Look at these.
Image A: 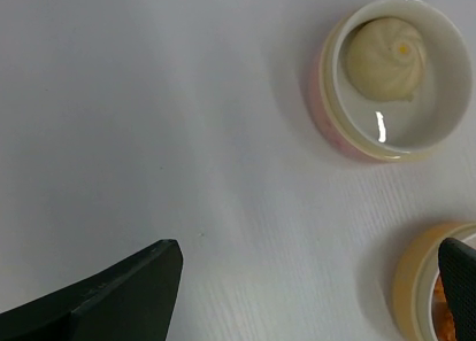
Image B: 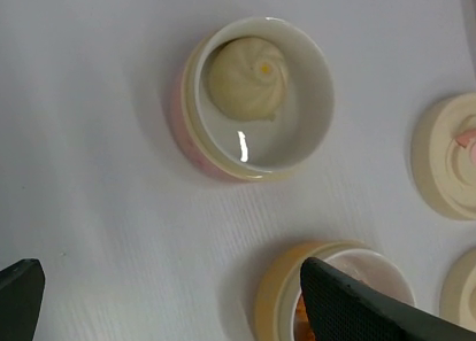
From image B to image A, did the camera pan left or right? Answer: left
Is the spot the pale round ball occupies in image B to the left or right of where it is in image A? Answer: left
